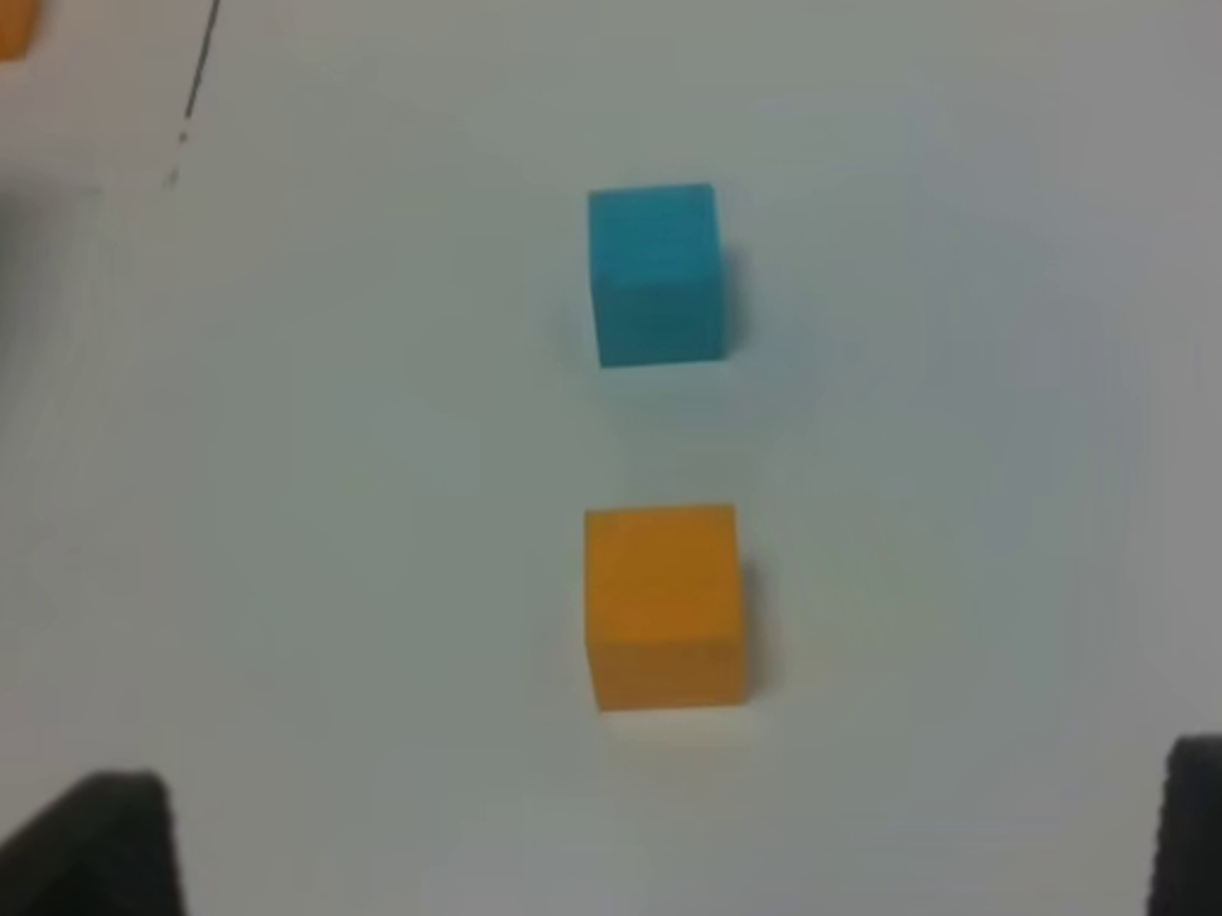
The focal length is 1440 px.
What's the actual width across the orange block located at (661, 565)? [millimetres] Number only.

39

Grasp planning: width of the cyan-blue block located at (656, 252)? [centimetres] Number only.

4.0

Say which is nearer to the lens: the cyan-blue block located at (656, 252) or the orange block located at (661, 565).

orange block

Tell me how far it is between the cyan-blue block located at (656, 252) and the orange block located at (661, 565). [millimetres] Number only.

112

